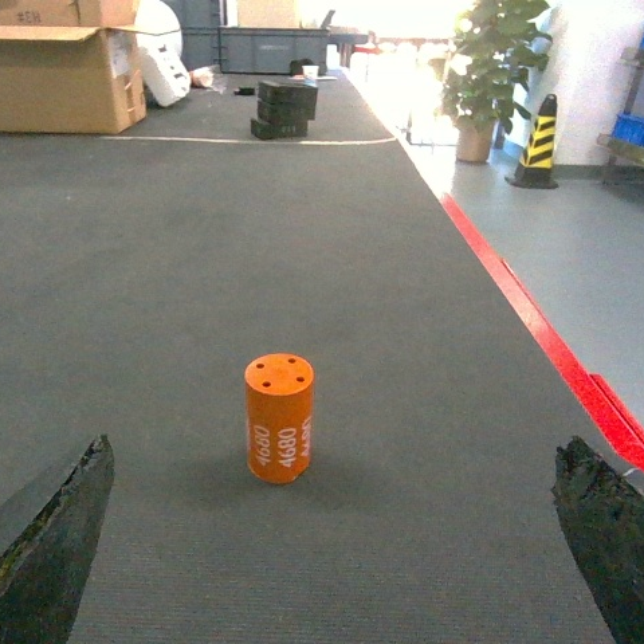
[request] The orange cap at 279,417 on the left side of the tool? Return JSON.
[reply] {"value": true}
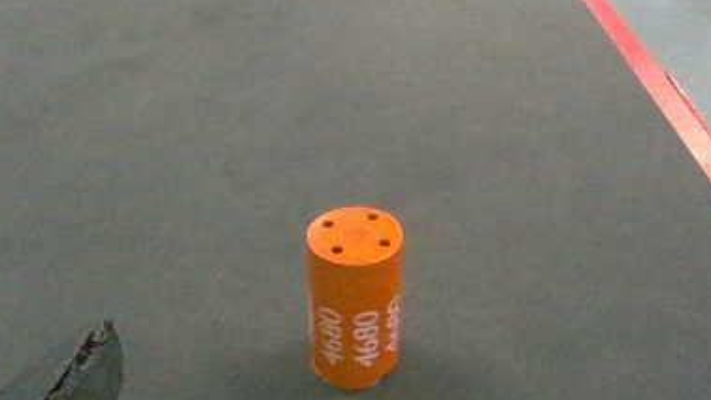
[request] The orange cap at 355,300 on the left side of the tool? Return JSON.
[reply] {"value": true}
